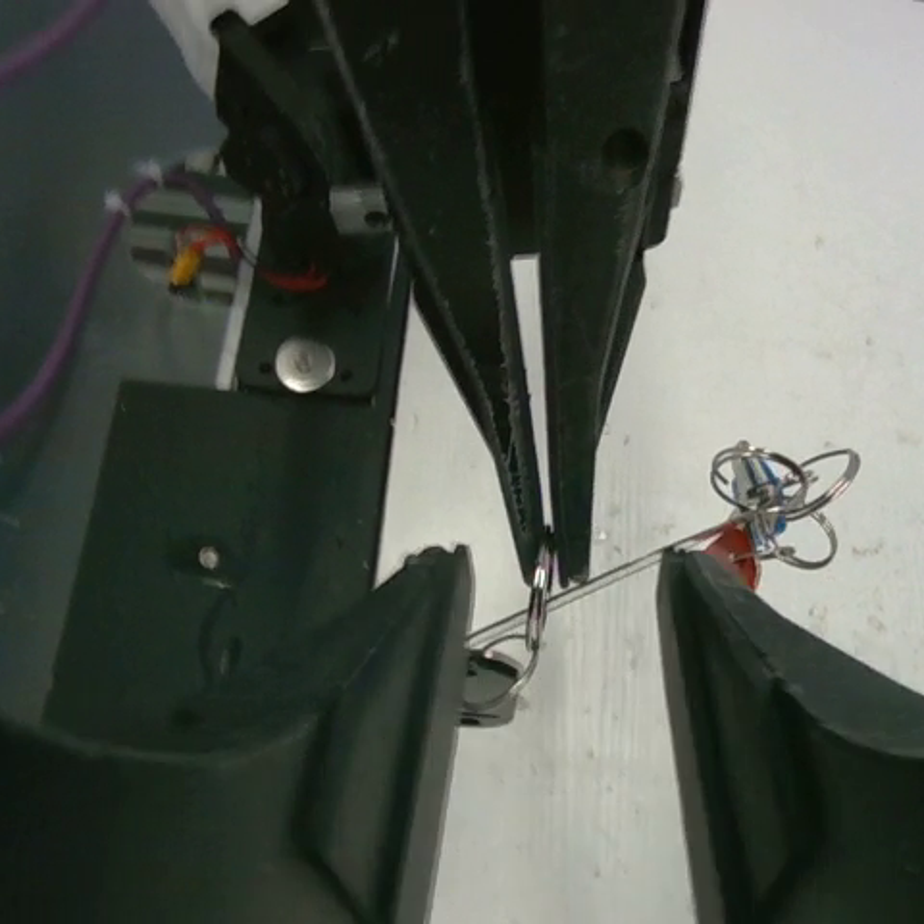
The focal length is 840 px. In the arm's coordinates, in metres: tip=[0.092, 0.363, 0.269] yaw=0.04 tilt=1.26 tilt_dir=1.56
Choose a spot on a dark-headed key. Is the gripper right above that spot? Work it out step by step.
Dark-headed key: at (486, 690)
Where the gripper would land: (484, 708)
Gap right in the picture ≈ 0.001 m
Gap up in the picture ≈ 0.008 m
Picture right, in the arm's axes = (cos(yaw), sin(yaw)) = (cos(0.04), sin(0.04)) = (0.999, 0.040)
Picture up, in the arm's axes = (-sin(yaw), cos(yaw)) = (-0.040, 0.999)
Move = gap right × picture right + gap up × picture up = 0.001 × (0.999, 0.040) + 0.008 × (-0.040, 0.999) = (0.001, 0.008) m
Goal = tip + move = (0.092, 0.363) + (0.001, 0.008) = (0.093, 0.371) m
Length of the move = √(0.001² + 0.008²) = 0.008 m
Lined up (within 0.02 m)? 0.008 < 0.02, so yes
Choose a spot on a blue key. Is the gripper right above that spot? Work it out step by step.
Blue key: at (761, 520)
Where the gripper would land: (484, 708)
Gap right in the picture ≈ 0.140 m
Gap up in the picture ≈ 0.095 m
Picture right, in the arm's axes = (cos(yaw), sin(yaw)) = (cos(0.04), sin(0.04)) = (0.999, 0.040)
Picture up, in the arm's axes = (-sin(yaw), cos(yaw)) = (-0.040, 0.999)
Move = gap right × picture right + gap up × picture up = 0.140 × (0.999, 0.040) + 0.095 × (-0.040, 0.999) = (0.136, 0.101) m
Goal = tip + move = (0.092, 0.363) + (0.136, 0.101) = (0.228, 0.464) m
Length of the move = √(0.136² + 0.101²) = 0.169 m
Lined up (within 0.02 m)? 0.169 ≥ 0.02, so no
